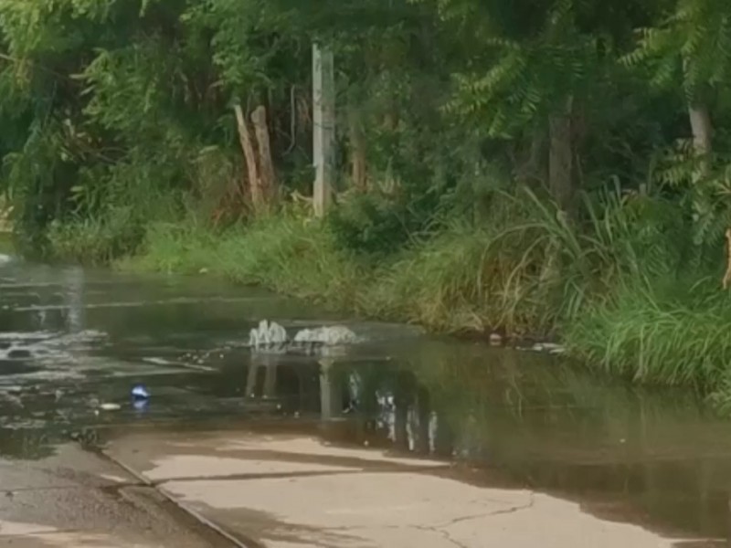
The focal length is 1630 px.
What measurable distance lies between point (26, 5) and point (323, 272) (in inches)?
305

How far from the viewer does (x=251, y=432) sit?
924 centimetres

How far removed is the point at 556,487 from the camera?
25.5ft

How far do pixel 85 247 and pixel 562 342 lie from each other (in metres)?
15.7

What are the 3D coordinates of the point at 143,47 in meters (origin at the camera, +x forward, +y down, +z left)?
(23.81, -3.31, 3.25)

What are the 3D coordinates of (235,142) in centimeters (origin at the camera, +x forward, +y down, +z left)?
(2425, -196, 193)

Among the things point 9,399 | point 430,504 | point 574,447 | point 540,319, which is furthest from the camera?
point 540,319

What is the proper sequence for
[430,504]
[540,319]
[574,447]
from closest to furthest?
[430,504] < [574,447] < [540,319]

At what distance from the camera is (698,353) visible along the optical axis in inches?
422

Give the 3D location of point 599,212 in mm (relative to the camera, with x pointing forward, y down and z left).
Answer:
(13648, -516, -1960)

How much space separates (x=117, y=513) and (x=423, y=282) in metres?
7.75

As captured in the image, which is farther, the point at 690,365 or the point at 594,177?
the point at 594,177

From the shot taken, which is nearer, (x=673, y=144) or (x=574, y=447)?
(x=574, y=447)

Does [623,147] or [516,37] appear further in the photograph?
[623,147]

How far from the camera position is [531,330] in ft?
44.0

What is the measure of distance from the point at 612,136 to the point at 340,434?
6418 millimetres

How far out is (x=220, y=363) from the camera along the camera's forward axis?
12250 mm

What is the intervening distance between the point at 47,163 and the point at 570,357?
18707 millimetres

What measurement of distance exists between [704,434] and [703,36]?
2.21 meters

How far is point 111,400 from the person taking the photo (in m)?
10.3

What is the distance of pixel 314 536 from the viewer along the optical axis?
6754 mm

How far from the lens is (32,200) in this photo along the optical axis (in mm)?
29688

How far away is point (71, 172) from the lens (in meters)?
29.5
